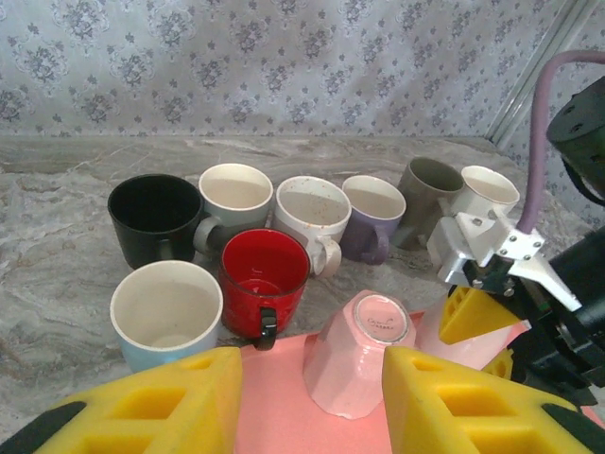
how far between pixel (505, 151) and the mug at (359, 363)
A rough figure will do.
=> 86 cm
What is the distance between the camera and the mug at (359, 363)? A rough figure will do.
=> 29 cm
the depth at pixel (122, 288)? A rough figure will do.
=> 29 cm
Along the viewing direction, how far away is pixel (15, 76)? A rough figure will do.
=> 51 cm
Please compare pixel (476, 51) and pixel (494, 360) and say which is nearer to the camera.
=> pixel (494, 360)
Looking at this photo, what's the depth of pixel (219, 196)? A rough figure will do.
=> 43 cm
